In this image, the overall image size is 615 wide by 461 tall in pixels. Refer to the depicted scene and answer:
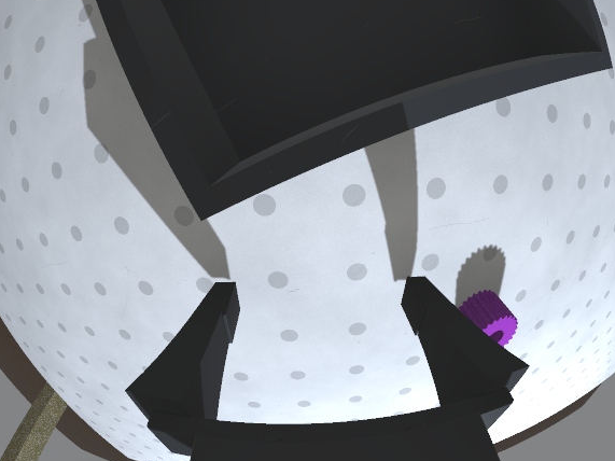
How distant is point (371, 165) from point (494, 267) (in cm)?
9.0

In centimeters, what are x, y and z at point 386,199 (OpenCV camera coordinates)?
(3.2, -1.2, 10.8)

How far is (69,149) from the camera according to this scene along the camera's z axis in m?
0.094

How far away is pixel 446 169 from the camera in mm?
103

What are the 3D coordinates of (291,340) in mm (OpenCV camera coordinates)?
(-8, 58, 139)

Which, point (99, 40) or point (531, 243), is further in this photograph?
point (531, 243)

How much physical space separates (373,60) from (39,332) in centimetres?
30.4

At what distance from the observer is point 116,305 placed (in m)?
0.130

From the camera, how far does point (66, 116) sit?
88mm

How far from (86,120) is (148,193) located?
4.8 cm

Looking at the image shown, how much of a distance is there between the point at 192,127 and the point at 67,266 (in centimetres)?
13.4

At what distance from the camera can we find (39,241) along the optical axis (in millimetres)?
113

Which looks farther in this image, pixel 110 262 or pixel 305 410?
pixel 305 410

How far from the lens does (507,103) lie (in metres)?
0.090

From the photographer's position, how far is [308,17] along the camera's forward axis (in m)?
0.077

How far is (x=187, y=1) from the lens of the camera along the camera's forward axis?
72mm

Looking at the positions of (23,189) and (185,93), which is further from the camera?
(23,189)
